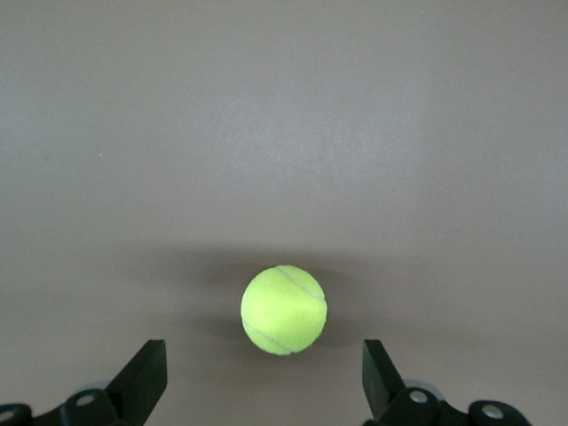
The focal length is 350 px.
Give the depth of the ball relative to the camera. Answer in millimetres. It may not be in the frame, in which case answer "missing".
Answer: 249 mm.
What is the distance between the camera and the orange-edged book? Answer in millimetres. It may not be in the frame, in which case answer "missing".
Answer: missing
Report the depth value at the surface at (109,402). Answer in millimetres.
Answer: 105 mm.
